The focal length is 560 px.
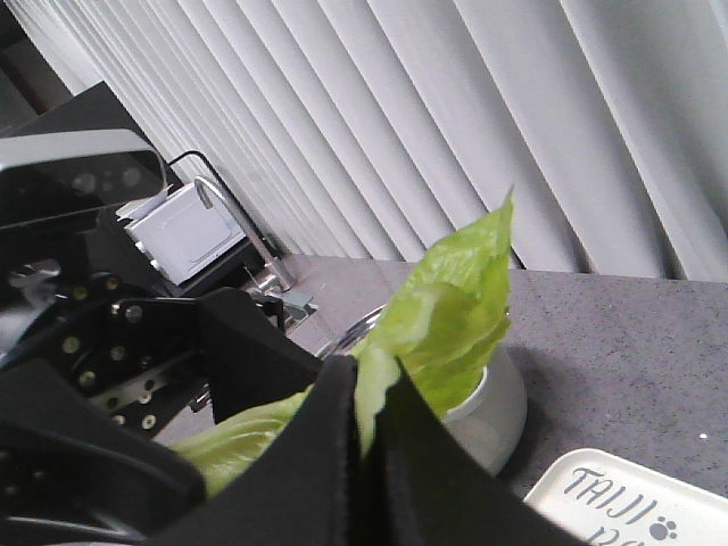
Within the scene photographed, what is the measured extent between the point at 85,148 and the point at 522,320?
70.1cm

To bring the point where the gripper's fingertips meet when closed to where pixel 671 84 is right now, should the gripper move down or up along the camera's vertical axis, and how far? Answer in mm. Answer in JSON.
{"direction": "up", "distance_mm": 193}

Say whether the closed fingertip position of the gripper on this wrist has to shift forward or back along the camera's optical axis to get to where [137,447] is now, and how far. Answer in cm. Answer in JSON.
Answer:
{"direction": "forward", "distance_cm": 3.1}

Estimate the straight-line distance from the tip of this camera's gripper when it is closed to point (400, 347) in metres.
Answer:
0.01

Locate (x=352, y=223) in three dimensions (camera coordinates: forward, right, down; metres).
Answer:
(1.326, -0.029, -0.076)

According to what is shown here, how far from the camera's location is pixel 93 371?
0.20 m

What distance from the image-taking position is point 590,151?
65.4cm

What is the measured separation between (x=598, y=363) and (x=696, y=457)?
17.9 centimetres

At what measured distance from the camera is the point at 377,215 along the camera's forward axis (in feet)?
3.94

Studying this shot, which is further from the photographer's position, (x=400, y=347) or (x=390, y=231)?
(x=390, y=231)

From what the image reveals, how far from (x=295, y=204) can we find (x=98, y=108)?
107.8 cm

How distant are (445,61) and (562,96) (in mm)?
181

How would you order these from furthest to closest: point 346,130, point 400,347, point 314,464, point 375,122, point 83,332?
1. point 346,130
2. point 375,122
3. point 83,332
4. point 400,347
5. point 314,464

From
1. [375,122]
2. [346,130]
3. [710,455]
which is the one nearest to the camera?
[710,455]

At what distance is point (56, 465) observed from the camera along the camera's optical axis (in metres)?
0.16

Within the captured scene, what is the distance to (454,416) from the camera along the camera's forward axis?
1.629 ft

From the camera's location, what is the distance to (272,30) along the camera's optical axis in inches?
39.93

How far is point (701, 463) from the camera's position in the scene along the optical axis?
18.48 inches

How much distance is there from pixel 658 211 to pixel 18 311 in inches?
24.24

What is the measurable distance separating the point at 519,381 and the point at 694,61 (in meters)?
0.34

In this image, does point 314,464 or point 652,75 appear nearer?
point 314,464

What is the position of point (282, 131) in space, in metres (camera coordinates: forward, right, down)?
(1.266, -0.183, -0.280)

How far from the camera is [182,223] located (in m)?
1.84

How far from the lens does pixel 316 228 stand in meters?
1.48

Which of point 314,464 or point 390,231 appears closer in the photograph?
point 314,464

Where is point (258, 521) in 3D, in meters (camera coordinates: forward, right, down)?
(0.061, -0.011, 0.029)

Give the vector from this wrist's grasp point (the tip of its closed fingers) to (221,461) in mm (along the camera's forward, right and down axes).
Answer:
(32, -38, 25)
